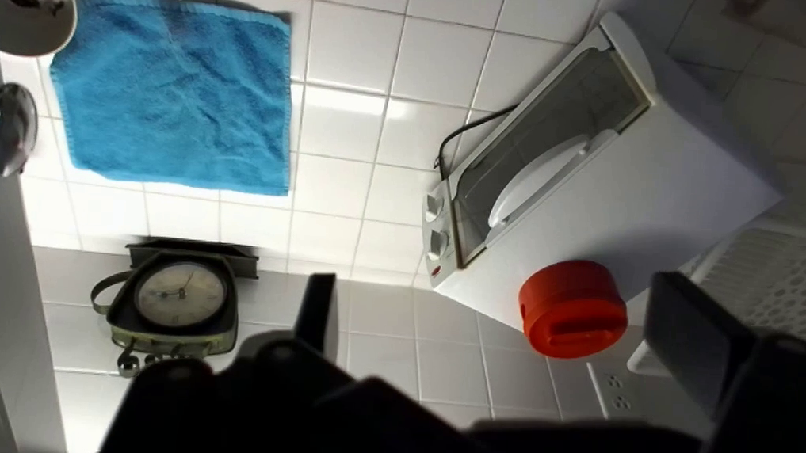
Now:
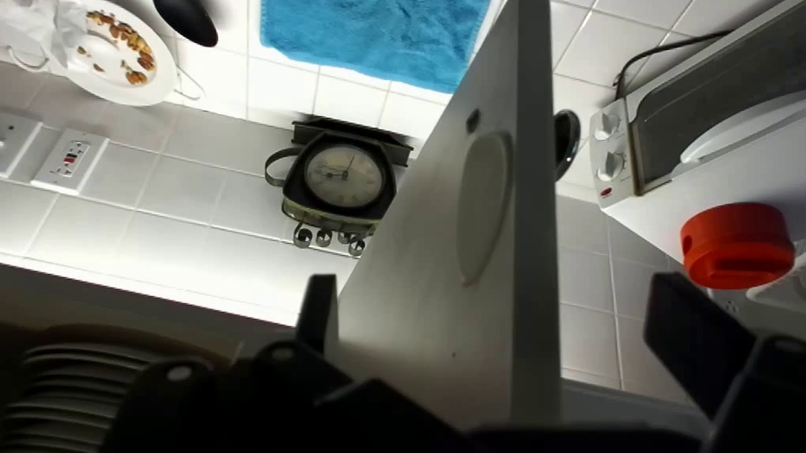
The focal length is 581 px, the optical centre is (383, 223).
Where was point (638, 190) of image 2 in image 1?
[461, 263]
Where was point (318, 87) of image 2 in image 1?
[147, 206]
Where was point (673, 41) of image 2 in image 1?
[477, 118]
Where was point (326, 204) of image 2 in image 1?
[159, 326]
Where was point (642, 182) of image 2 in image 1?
[464, 255]
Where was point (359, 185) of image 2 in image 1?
[198, 302]
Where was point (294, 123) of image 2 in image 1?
[128, 247]
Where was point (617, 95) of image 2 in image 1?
[442, 177]
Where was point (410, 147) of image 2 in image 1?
[255, 257]
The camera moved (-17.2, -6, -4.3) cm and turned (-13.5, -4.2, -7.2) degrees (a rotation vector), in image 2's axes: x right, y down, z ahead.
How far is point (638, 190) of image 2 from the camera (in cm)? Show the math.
Same point in image 1: (461, 263)
Lens distortion: small
Corrected for the turn = (461, 263) rotated by (13.5, 4.2, 7.2) degrees = (509, 138)
Shift in x = 509 - 638 = -129 px
Pixels from centre = 509 - 383 = 126 px
Depth = (focal length × move right - pixels from centre × move ahead) / shift = (581 × (-17.2) - 126 × (-4.3)) / (-129) = (-9993.2 - (-541.8)) / (-129) = -9451.4 / (-129) = 73.3 cm
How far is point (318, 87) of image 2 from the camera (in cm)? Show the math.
Same point in image 1: (147, 206)
Lens distortion: small
Corrected for the turn = (147, 206) rotated by (13.5, 4.2, 7.2) degrees = (200, 40)
Shift in x = 200 - 318 = -118 px
Pixels from centre = 200 - 383 = -183 px
Depth = (focal length × move right - pixels from centre × move ahead) / shift = (581 × (-17.2) - (-183) × (-4.3)) / (-118) = (-9993.2 - 786.9) / (-118) = -10780.1 / (-118) = 91.4 cm
